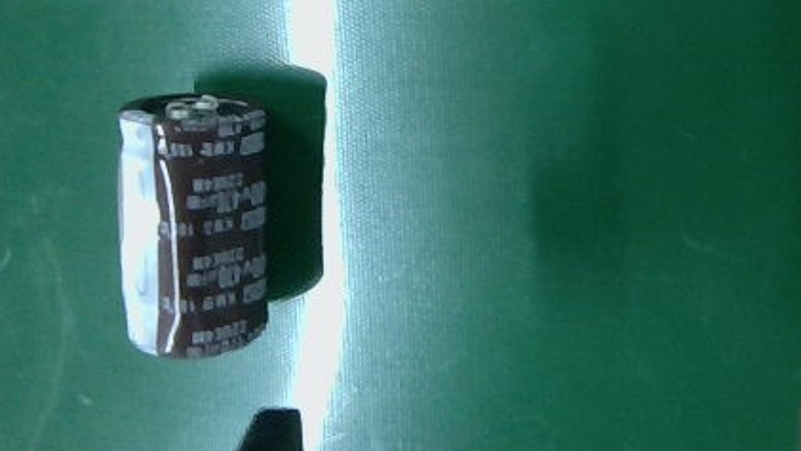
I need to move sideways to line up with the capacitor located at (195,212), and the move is 2.9 in left.
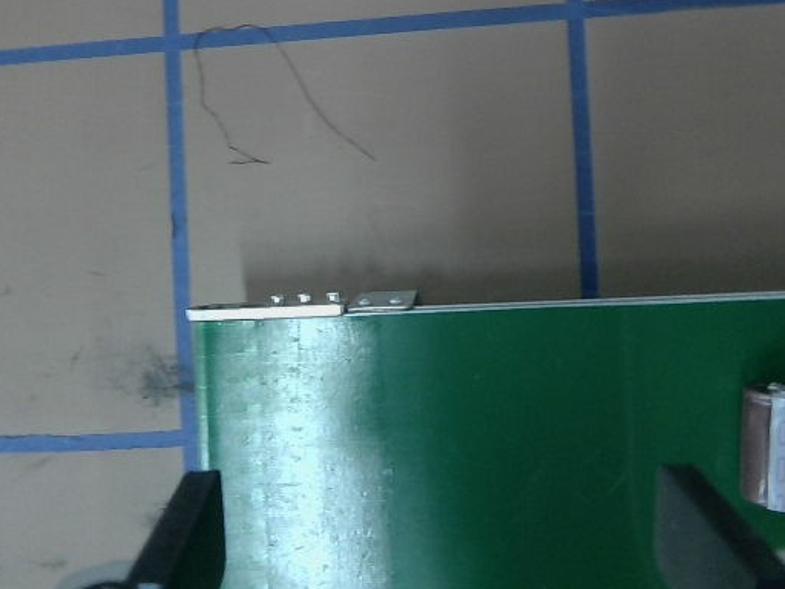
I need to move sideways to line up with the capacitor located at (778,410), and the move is 6.8 in right.
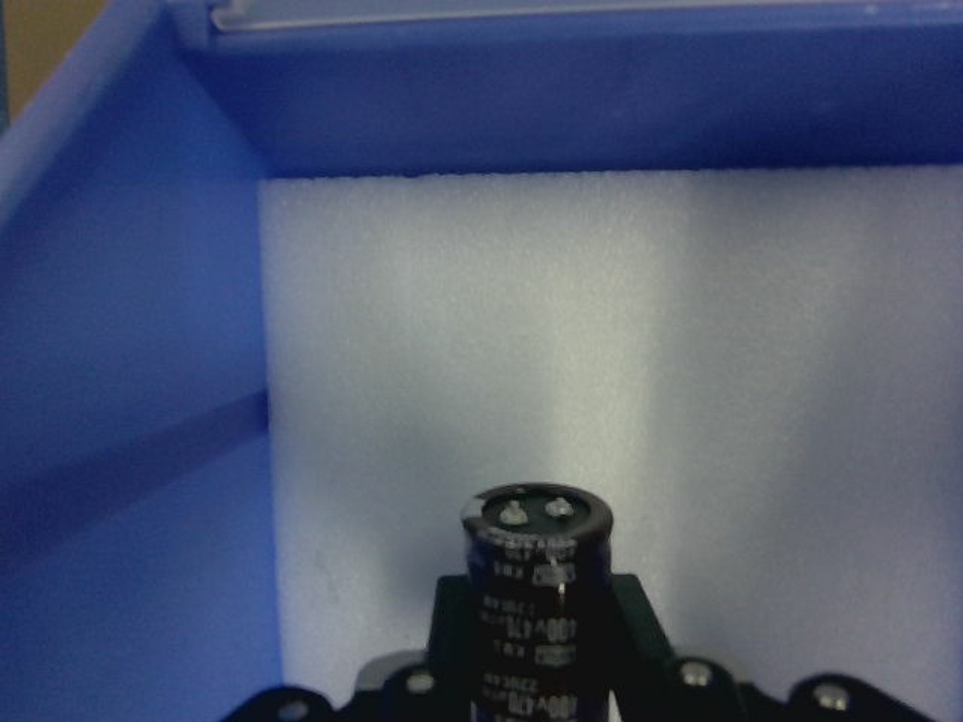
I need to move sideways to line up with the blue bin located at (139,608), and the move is 3.3 in left.
